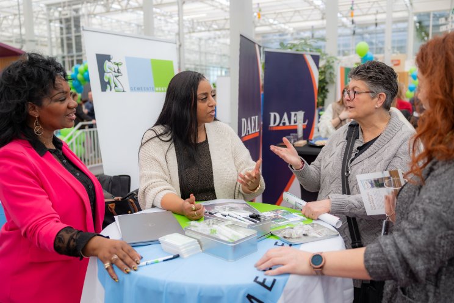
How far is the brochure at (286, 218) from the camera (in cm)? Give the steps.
Opposite edges: (270, 226), (305, 218)
Actual span ≈ 16.5 cm
Span in pixels = √((305 - 270)² + (226 - 218)²) = 36 px
Focal length ≈ 380 px
Depth = focal length · actual span / span in pixels = 380 · 16.5 / 36 = 174.2 cm
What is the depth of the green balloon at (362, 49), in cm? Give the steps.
Opposite edges: (362, 41), (362, 57)
Actual span ≈ 34.7 cm
Span in pixels = 57 - 41 = 16 px
Depth = focal length · actual span / span in pixels = 380 · 34.7 / 16 = 824.1 cm
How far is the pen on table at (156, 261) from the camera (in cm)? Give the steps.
Opposite edges: (138, 265), (179, 255)
Actual span ≈ 14.5 cm
Span in pixels = √((179 - 138)² + (265 - 255)²) = 42 px
Depth = focal length · actual span / span in pixels = 380 · 14.5 / 42 = 131.2 cm
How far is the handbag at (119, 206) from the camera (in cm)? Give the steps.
Opposite edges: (102, 226), (140, 208)
Actual span ≈ 29.6 cm
Span in pixels = √((140 - 102)² + (226 - 208)²) = 42 px
Depth = focal length · actual span / span in pixels = 380 · 29.6 / 42 = 267.8 cm
